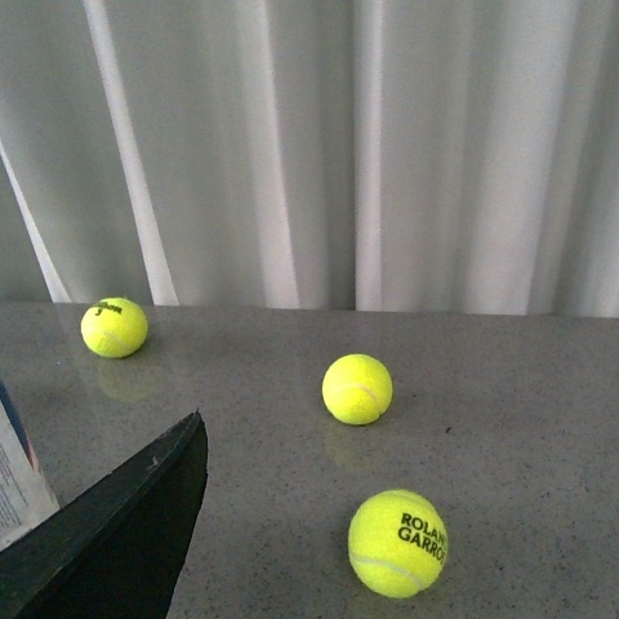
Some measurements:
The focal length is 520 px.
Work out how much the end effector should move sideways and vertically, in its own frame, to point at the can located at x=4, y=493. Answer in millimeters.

225 to the left and 172 down

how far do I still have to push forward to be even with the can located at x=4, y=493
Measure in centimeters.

13.1

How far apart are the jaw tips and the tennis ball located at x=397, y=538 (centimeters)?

25.6

